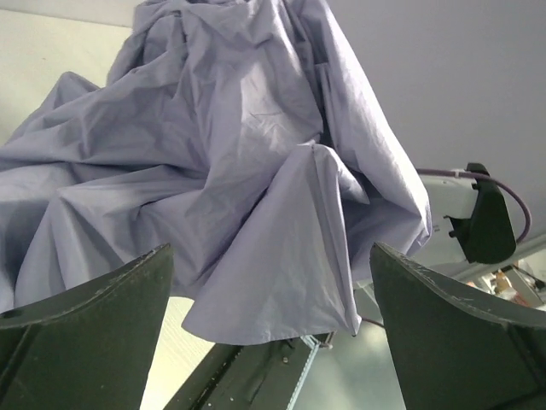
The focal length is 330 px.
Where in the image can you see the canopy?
(239, 171)

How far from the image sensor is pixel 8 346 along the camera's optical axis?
0.056 metres

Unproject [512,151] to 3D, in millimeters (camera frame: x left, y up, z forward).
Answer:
(-512, 115, 703)

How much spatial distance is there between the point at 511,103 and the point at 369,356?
619mm

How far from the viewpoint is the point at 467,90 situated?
0.696m

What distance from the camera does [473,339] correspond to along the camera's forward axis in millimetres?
69

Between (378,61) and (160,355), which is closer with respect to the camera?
(160,355)

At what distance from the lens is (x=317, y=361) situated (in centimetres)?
62.5

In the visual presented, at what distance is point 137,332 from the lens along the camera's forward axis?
0.348ft

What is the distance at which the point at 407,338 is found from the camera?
104 millimetres

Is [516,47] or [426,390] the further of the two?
[516,47]

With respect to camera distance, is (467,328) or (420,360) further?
(420,360)

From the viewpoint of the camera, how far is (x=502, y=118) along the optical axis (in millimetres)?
689

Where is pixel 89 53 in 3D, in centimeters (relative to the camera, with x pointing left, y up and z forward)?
(39.0, 31.9, 69.1)

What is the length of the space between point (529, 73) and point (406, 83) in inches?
8.96

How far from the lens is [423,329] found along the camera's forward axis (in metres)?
0.093

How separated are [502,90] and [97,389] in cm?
83.1

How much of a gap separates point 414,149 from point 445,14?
10.94 inches
